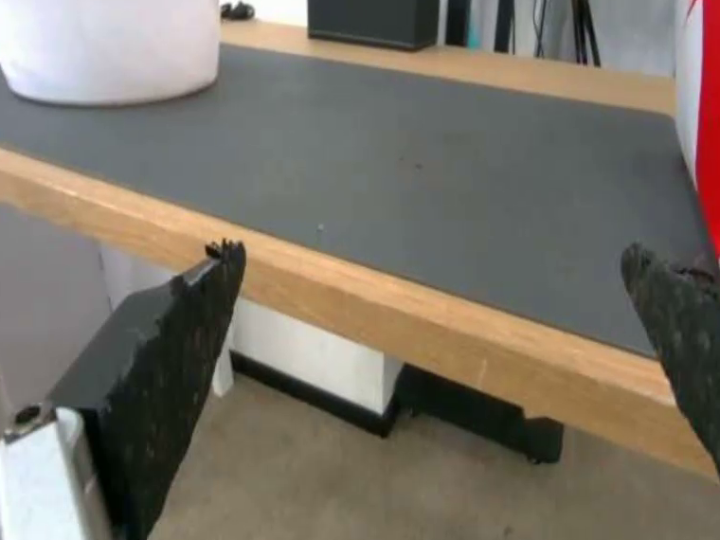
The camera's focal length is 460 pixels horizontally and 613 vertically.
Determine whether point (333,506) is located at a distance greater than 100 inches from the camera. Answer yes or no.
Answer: No
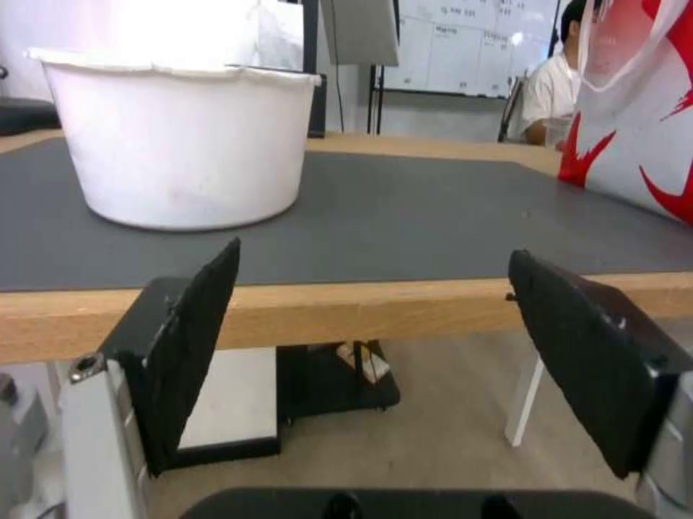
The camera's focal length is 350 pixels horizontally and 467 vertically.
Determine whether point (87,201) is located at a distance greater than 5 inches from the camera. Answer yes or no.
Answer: Yes
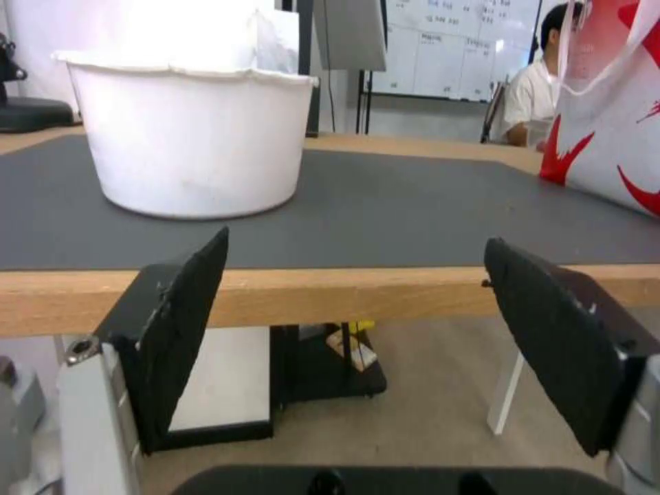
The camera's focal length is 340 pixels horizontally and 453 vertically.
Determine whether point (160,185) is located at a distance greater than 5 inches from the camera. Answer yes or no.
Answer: Yes
